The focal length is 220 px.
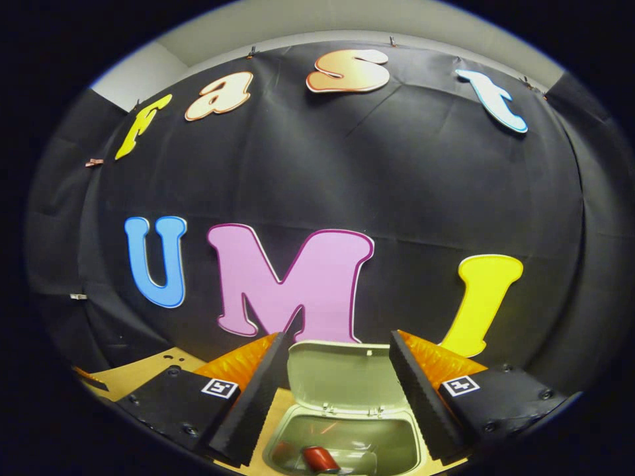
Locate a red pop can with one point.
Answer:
(319, 458)

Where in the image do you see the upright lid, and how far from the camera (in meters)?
[343, 378], 0.199 meters

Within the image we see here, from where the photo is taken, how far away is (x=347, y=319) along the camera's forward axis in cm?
37.0

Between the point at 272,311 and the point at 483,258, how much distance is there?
1.395 feet

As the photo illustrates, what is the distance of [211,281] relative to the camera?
43.4cm

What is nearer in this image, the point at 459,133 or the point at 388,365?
the point at 388,365

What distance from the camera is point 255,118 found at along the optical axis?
0.389 meters

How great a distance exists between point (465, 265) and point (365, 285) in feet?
0.621

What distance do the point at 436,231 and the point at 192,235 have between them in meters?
0.505

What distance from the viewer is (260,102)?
38.6 cm

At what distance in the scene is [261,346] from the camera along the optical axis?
0.391 feet

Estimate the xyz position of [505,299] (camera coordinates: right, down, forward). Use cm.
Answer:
(38.5, 14.3, 29.2)

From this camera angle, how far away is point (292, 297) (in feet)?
1.275

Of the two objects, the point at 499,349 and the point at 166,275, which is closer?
the point at 499,349

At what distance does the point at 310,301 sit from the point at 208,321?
30.5cm

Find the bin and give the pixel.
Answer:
(343, 443)

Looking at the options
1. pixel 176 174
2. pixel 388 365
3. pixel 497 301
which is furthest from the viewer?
pixel 176 174

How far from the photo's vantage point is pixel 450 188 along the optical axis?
313 mm

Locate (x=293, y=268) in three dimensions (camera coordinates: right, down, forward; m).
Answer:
(-0.044, 0.063, 0.382)

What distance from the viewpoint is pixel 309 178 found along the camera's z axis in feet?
1.212
